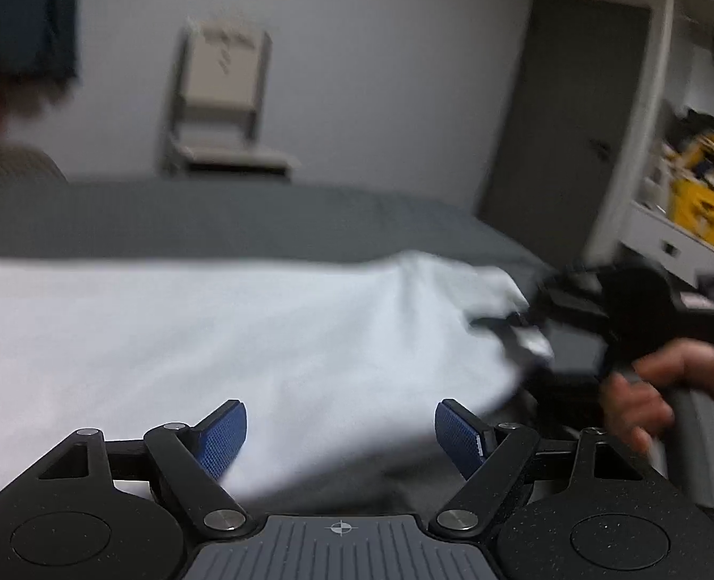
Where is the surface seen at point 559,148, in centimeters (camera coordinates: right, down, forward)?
(127.4, -90.3, 218.2)

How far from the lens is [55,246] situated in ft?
0.892

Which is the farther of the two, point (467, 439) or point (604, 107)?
point (604, 107)

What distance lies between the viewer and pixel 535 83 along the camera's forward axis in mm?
2226

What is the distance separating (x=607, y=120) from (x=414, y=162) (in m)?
1.250

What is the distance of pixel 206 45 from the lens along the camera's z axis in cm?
129.1

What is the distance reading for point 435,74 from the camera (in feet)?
6.567

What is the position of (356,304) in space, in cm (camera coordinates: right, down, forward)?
(0.0, 1.1, 29.6)

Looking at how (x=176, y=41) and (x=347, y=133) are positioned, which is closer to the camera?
(x=176, y=41)

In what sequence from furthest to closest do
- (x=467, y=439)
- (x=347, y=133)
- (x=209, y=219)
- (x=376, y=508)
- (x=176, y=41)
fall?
(x=347, y=133)
(x=176, y=41)
(x=209, y=219)
(x=376, y=508)
(x=467, y=439)

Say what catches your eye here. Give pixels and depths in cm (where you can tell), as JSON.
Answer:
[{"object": "dark blue garment", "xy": [16, 11]}, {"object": "grey bed cover", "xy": [213, 218], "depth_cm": 41.3}, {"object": "white garment", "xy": [170, 346], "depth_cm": 21.2}, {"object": "beige folding chair", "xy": [224, 107], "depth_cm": 144.1}, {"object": "dark door", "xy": [559, 128], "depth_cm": 215.8}]

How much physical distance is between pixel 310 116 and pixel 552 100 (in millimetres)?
1596

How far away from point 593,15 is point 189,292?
9.488ft

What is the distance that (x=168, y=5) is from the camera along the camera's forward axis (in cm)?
115.4

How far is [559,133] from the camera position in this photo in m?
2.164

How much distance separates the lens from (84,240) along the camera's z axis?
0.295 meters

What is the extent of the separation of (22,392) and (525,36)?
10.088 feet

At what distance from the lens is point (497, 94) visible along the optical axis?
2.321 metres
